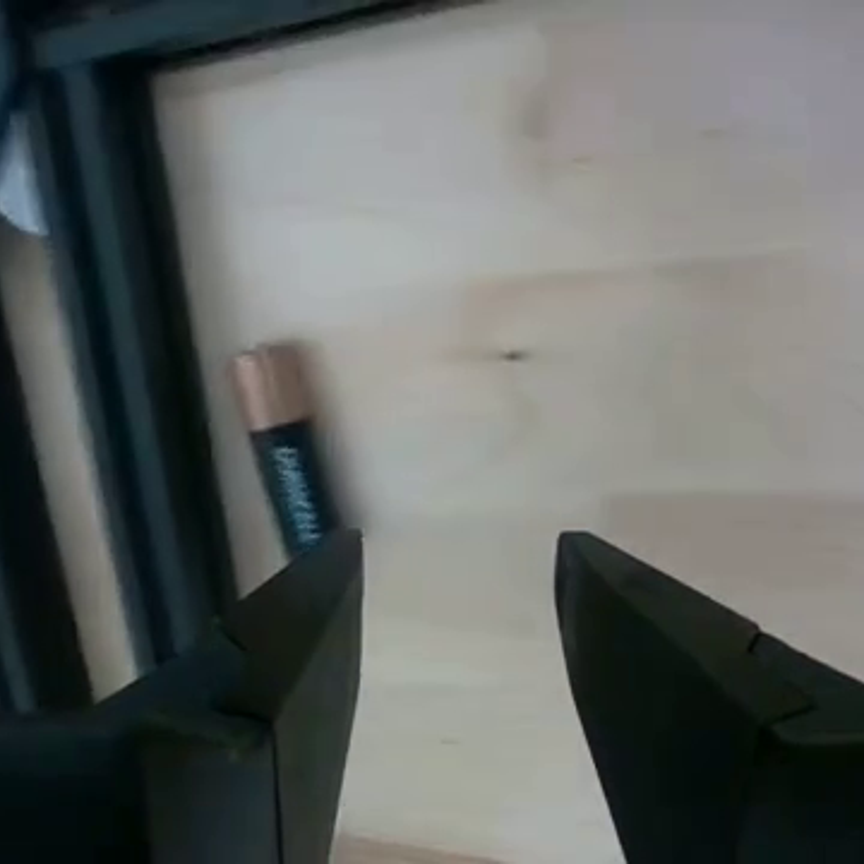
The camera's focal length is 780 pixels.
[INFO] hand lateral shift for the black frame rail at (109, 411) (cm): left by 7.3
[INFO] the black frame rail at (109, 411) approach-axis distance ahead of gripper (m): 0.067
